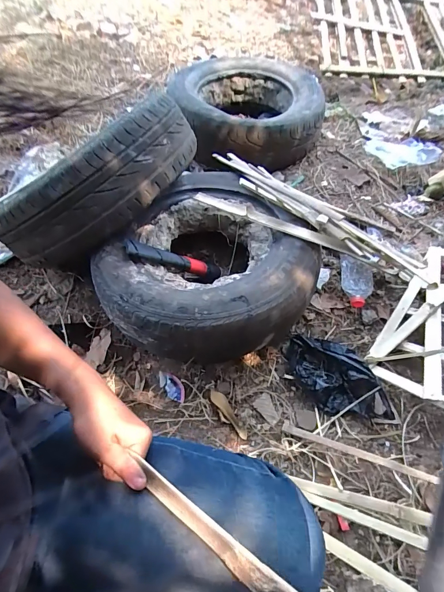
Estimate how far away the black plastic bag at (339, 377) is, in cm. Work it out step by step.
Edges: (297, 334), (384, 419)
Physical size ≈ 27.9 cm
Size in the image = √((384 - 297)² + (419 - 334)²) = 122 px
Focal length ≈ 350 px
Depth = focal length × physical size / size in the image = 350 × 27.9 / 122 = 80.0 cm
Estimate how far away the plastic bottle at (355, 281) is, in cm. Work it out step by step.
Edges: (354, 258), (356, 308)
Physical size ≈ 14.1 cm
Size in the image = √((356 - 354)² + (308 - 258)²) = 50 px
Depth = focal length × physical size / size in the image = 350 × 14.1 / 50 = 98.7 cm
